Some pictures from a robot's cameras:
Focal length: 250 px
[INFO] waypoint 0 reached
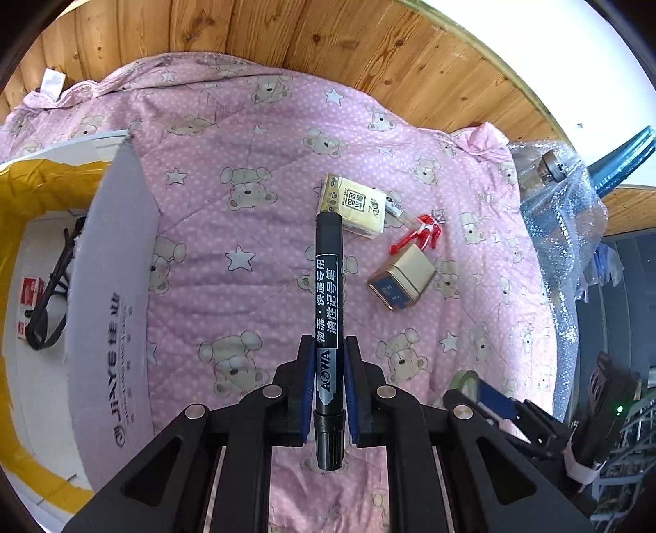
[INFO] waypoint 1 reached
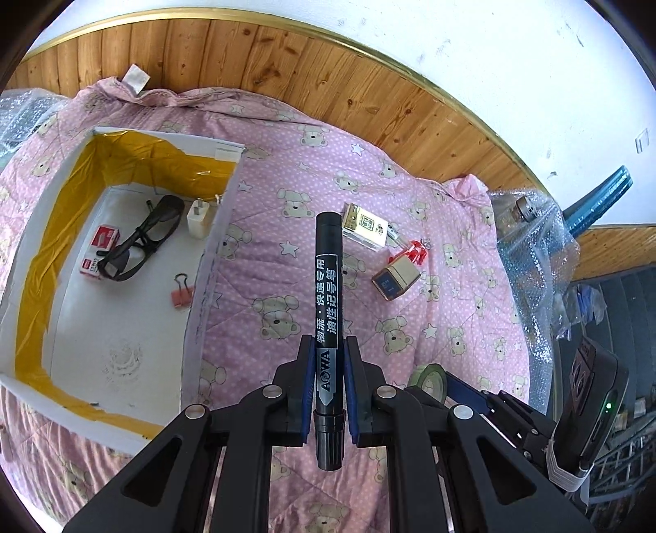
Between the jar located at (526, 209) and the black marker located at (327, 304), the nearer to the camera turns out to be the black marker.
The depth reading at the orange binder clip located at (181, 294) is 26 centimeters.
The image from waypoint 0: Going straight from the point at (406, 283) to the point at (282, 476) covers 23 centimeters.
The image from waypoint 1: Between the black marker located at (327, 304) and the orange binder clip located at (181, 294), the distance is 23 centimeters.
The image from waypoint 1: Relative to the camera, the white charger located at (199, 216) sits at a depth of 27 centimeters.
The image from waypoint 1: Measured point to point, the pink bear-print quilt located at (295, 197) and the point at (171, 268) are 22 centimeters apart.
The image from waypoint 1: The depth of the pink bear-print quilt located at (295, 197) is 40 centimeters.
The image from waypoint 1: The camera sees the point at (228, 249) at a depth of 32 centimeters.
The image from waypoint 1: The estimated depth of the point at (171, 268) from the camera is 27 centimeters.
